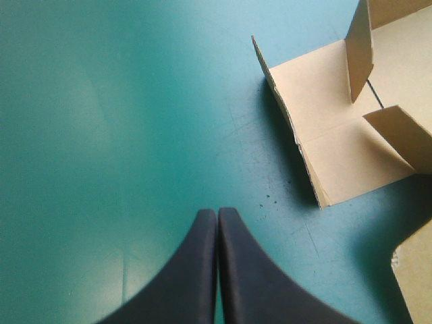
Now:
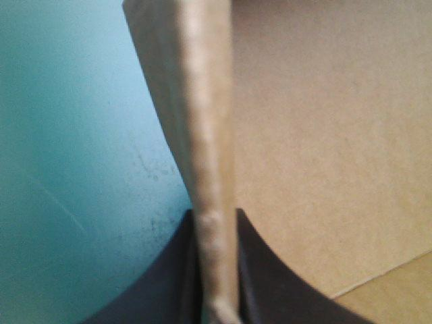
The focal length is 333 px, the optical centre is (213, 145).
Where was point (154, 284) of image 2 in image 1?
on the gripper
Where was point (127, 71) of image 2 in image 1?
out of view
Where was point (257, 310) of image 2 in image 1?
on the gripper
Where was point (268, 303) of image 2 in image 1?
on the gripper
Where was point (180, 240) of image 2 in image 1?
on the gripper
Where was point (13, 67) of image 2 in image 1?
out of view
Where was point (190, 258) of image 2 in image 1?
on the gripper
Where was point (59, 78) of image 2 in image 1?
out of view
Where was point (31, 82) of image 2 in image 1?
out of view
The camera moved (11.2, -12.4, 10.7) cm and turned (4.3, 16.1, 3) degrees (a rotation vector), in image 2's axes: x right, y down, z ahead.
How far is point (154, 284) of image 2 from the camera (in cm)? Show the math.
Match in image 1: it moves with the camera, so can't triangulate
Depth by eye ≈ 7.2 cm
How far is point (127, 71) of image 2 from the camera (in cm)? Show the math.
Match in image 1: out of view, so can't triangulate
Depth by eye ≈ 37.2 cm
